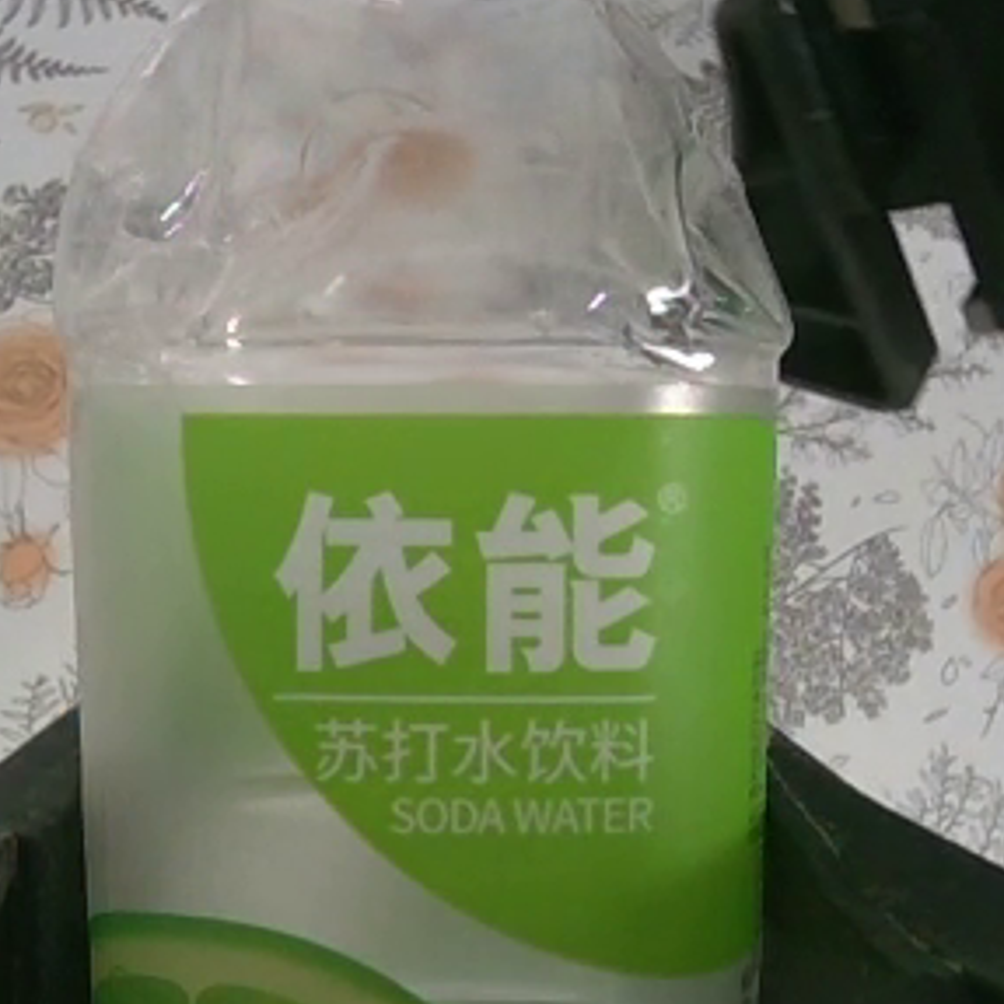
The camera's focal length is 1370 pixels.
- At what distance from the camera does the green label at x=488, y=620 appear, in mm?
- 93 mm.
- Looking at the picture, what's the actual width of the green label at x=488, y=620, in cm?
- 3.7 cm.
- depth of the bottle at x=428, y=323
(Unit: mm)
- 94 mm.
